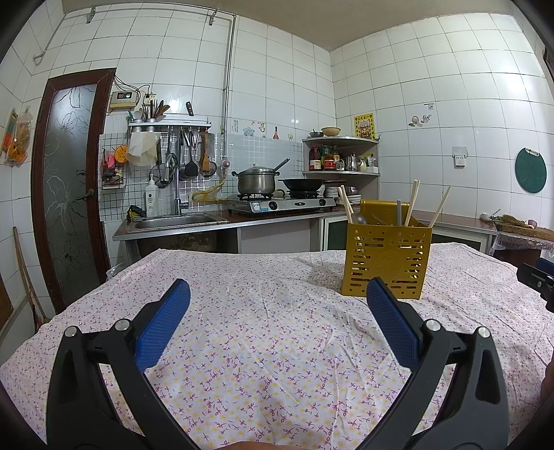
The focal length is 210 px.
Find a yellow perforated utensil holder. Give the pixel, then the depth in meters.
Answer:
(386, 260), 0.321 meters

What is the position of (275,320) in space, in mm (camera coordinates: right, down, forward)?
(-2, 143, 284)

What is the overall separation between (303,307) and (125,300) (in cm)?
30.9

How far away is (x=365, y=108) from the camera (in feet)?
6.26

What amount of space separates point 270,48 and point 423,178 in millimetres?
1941

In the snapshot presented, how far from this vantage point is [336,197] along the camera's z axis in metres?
2.08

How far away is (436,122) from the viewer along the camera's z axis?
1.32 metres

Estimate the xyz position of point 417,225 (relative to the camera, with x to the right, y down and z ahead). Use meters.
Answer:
(0.277, 0.010, 0.355)

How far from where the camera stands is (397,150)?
171.0 cm

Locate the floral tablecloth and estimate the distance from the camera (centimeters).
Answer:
(260, 312), 30.5 centimeters

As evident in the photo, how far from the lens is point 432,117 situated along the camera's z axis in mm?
1336

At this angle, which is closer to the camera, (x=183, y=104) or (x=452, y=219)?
(x=452, y=219)

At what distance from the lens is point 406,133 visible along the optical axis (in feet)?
5.23

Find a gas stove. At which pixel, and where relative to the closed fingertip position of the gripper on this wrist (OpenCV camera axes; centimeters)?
(280, 204), offset (2.6, -13.1, 116.8)

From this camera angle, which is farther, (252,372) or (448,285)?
(448,285)

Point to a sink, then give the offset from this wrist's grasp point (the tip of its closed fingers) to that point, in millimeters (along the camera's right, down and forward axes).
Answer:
(173, 220), offset (-592, -37, 998)

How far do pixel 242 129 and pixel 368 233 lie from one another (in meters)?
1.57

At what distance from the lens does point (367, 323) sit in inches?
10.25

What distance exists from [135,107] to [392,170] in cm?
223.3

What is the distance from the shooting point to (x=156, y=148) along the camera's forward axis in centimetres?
120.8

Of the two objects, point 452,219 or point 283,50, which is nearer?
point 452,219

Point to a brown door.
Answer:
[69, 180]

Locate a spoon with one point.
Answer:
(358, 218)
